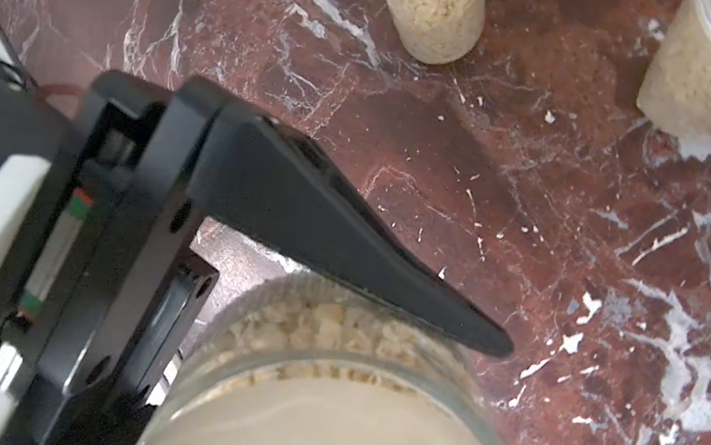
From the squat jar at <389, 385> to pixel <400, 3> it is 10.0 in.
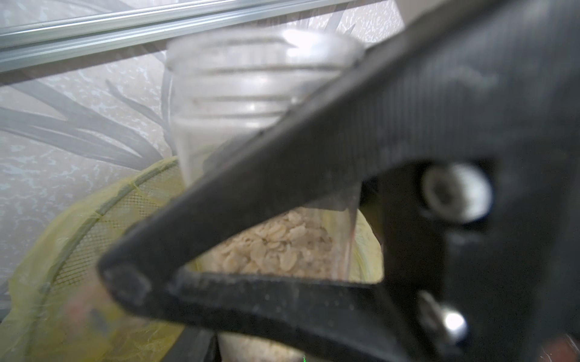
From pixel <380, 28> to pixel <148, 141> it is 25.5 in.
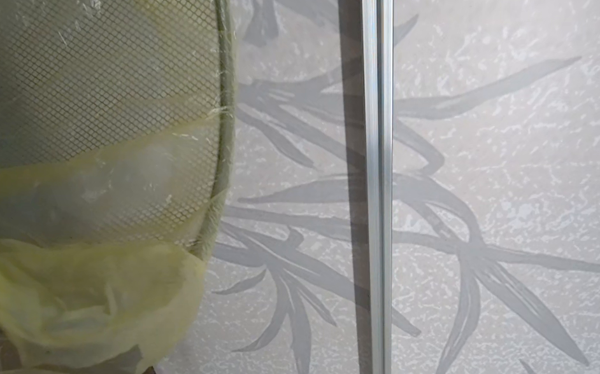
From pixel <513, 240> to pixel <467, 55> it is 9.4 in.
